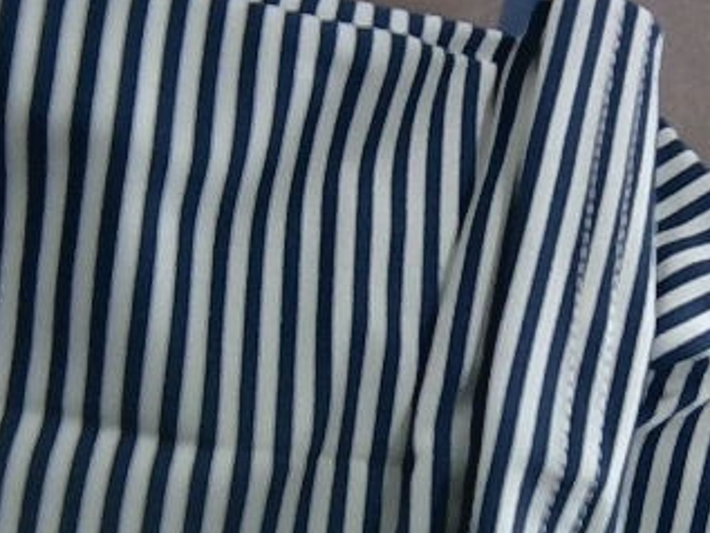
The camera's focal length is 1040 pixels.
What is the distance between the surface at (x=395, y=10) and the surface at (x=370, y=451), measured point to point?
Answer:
3.1 in
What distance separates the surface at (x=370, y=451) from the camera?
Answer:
6.6 in
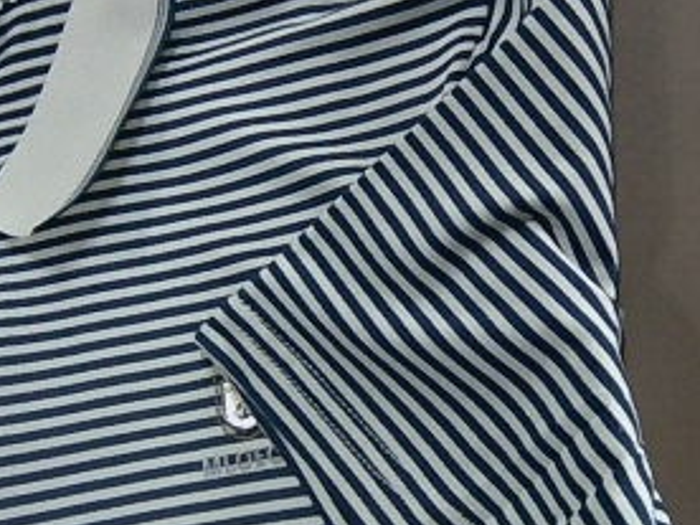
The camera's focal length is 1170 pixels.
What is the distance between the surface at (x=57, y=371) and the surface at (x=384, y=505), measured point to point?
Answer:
4.9 in
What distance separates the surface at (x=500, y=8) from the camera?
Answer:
13.7 in
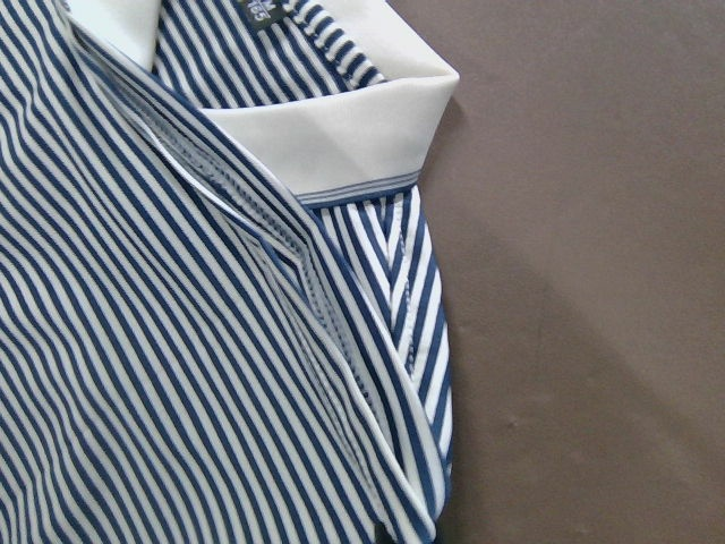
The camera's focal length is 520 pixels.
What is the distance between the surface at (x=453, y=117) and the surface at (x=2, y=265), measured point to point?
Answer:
7.4 in
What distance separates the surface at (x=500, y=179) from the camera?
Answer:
7.4 in
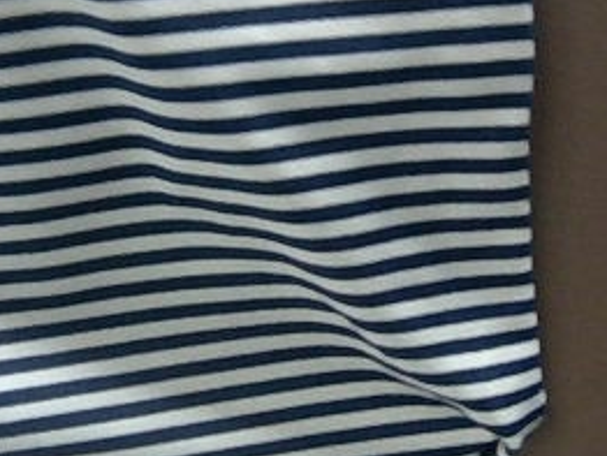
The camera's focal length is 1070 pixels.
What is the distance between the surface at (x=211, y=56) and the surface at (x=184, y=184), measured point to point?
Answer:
1.3 in
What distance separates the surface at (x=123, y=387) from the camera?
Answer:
11.4 in
